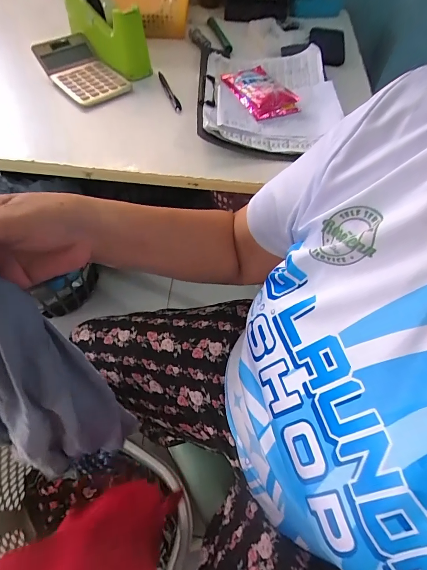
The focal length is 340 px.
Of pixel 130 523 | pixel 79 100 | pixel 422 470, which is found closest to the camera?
pixel 422 470

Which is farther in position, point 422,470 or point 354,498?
point 354,498

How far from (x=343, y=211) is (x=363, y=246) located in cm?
3.7

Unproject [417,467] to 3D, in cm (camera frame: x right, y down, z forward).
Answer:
(12.1, 10.8, 20.0)

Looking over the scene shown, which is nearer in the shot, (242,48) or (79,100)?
(79,100)

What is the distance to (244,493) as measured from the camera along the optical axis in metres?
0.457

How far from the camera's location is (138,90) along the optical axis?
2.092 feet

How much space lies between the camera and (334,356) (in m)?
0.252

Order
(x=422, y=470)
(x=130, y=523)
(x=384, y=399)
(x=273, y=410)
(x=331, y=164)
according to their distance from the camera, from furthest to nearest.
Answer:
1. (x=130, y=523)
2. (x=273, y=410)
3. (x=331, y=164)
4. (x=384, y=399)
5. (x=422, y=470)

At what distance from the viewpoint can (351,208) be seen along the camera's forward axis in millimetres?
250

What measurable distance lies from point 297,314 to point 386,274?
0.076 metres

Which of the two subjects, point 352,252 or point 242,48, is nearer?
point 352,252

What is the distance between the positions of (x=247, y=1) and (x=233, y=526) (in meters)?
1.151

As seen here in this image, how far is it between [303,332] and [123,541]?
0.911ft

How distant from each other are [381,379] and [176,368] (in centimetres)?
33.4

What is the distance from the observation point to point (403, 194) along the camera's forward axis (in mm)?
223

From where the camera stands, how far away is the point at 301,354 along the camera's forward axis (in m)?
0.273

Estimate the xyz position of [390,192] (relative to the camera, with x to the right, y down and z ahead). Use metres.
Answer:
(0.121, -0.063, 0.229)

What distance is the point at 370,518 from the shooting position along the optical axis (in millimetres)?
218

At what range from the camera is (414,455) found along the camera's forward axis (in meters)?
0.202

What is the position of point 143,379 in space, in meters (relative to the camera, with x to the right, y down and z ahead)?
(-0.107, 0.145, 0.517)

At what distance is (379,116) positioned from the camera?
24.0 centimetres

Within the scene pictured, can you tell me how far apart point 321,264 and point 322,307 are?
0.113 ft
